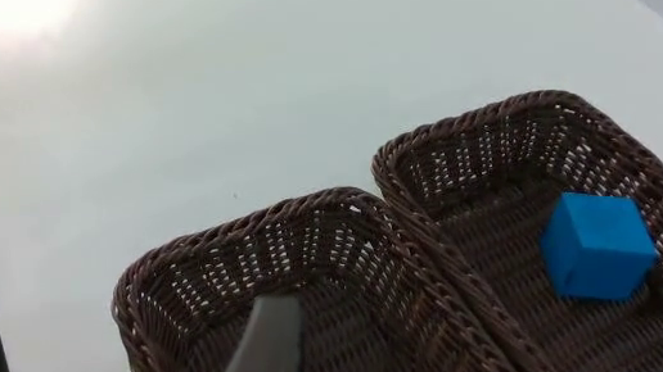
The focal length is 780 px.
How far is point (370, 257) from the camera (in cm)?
52.9
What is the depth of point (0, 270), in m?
0.56
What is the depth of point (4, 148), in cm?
64.3
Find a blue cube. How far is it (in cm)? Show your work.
Location: (598, 252)
Opposite edges: (541, 242), (656, 252)
Apparent size = √((656 - 541)² + (252 - 242)²) = 115 px
Actual size ≈ 7.4 cm
Depth = focal length · actual size / apparent size = 780 · 7.4 / 115 = 50.2 cm
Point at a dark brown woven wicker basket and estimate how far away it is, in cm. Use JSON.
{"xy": [473, 181], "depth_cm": 60.1}
